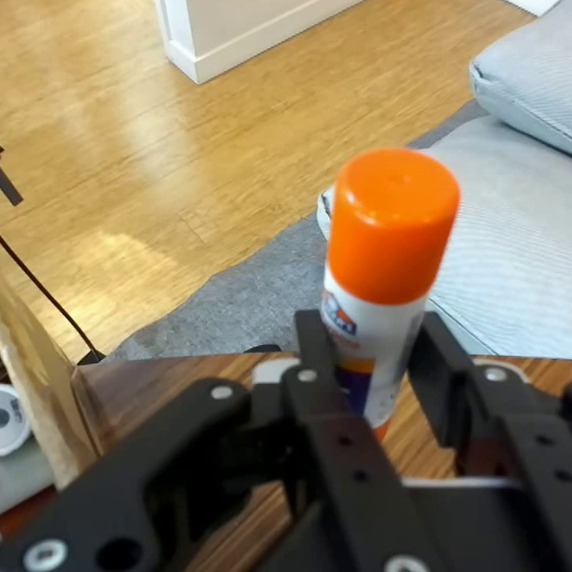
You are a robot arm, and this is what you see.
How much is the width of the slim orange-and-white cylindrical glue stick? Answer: 0.026 m
